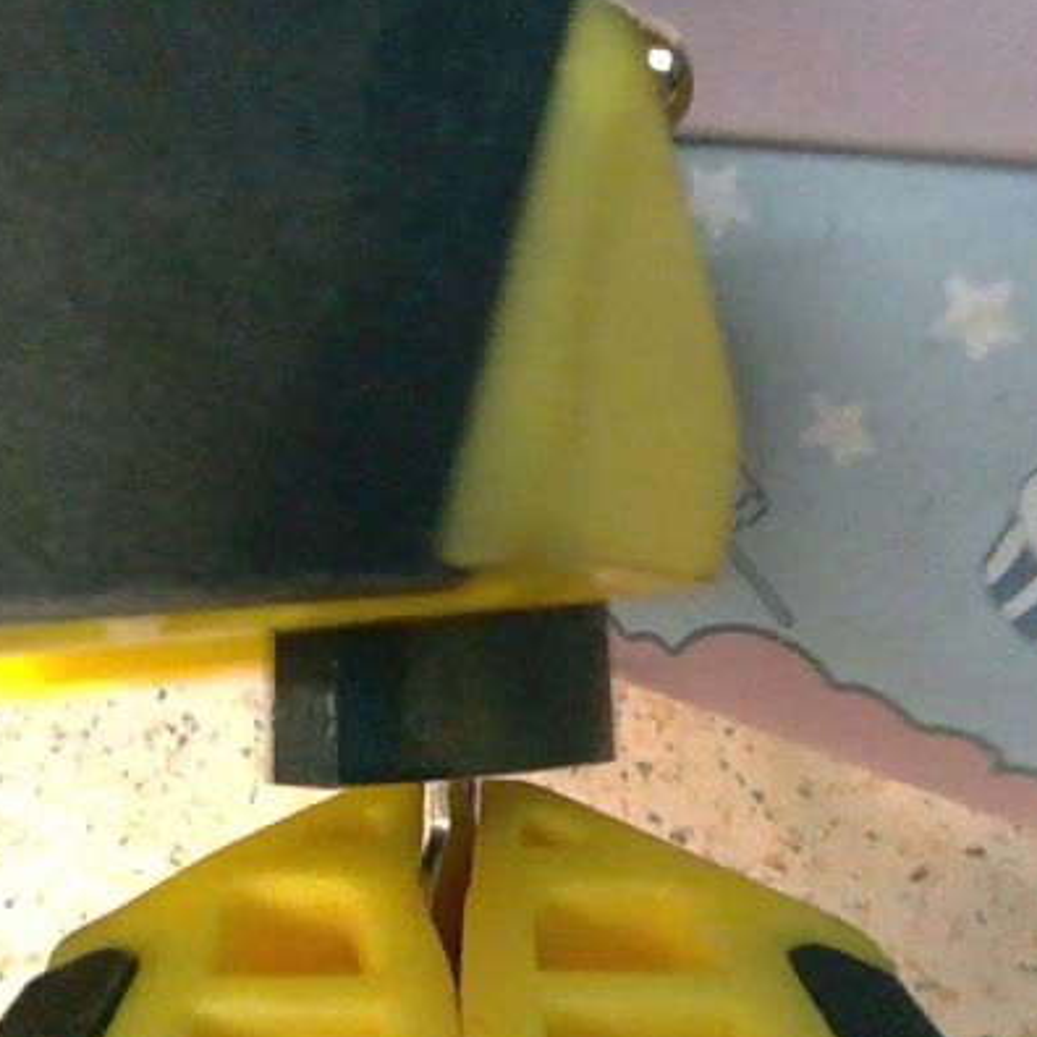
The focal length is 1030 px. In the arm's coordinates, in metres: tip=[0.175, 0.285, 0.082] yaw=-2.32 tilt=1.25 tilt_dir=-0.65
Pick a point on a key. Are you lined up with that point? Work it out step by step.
Key: pixel (441, 813)
Where the gripper would land if lowered straight down: (461, 839)
Error right in the picture: about 0.001 m
Error up in the picture: about -0.003 m
Picture right, in the arm's axes = (cos(yaw), sin(yaw)) = (cos(-2.32), sin(-2.32)) = (-0.681, -0.732)
Picture up, in the arm's axes = (-sin(yaw), cos(yaw)) = (0.732, -0.681)
Move = error right * picture right + error up * picture up = 0.001 * (-0.681, -0.732) + (-0.003) * (0.732, -0.681) = (-0.003, 0.001) m
Target = tip + move = (0.175, 0.285) + (-0.003, 0.001) = (0.172, 0.286) m
Length of the move = sqrt((-0.003)^2 + 0.001^2) = 0.003 m
Lined up (within 0.02 m)? 0.003 < 0.02, so yes
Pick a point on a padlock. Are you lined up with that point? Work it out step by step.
Padlock: pixel (443, 708)
Where the gripper would land if lowered straight down: (461, 839)
Error right in the picture: about 0.006 m
Error up in the picture: about -0.002 m
Picture right, in the arm's axes = (cos(yaw), sin(yaw)) = (cos(-2.32), sin(-2.32)) = (-0.681, -0.732)
Picture up, in the arm's axes = (-sin(yaw), cos(yaw)) = (0.732, -0.681)
Move = error right * picture right + error up * picture up = 0.006 * (-0.681, -0.732) + (-0.002) * (0.732, -0.681) = (-0.006, -0.003) m
Target = tip + move = (0.175, 0.285) + (-0.006, -0.003) = (0.169, 0.282) m
Length of the move = sqrt((-0.006)^2 + (-0.003)^2) = 0.007 m
Lined up (within 0.02 m)? 0.007 < 0.02, so yes
